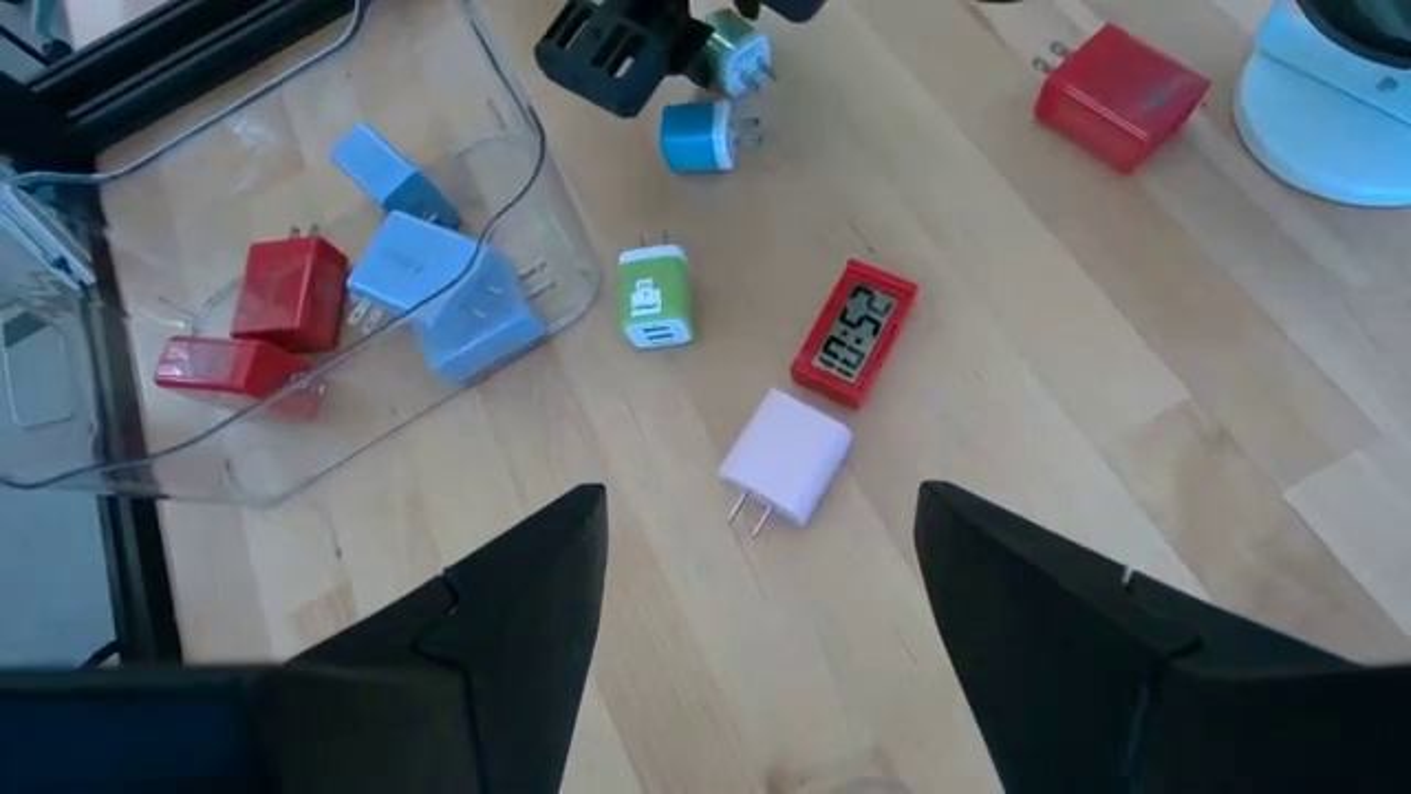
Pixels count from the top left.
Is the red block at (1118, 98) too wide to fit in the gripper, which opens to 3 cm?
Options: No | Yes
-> Yes
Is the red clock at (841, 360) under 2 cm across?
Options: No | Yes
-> No
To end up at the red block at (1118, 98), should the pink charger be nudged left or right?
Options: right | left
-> right
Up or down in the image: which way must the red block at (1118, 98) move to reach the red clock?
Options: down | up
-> down
